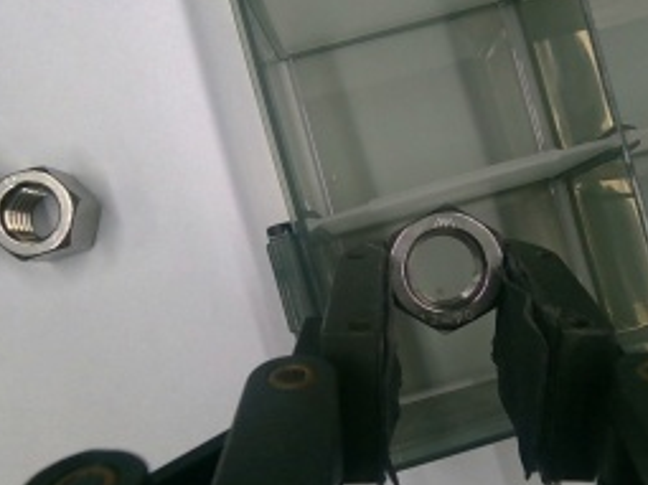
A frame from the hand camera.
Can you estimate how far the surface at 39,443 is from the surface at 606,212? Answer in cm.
15.6 centimetres
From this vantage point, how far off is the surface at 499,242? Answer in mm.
88 millimetres
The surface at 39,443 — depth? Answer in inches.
6.1 inches
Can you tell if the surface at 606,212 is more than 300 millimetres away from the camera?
no
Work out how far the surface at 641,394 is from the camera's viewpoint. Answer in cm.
6.1 centimetres
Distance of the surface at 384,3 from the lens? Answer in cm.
12.9 centimetres
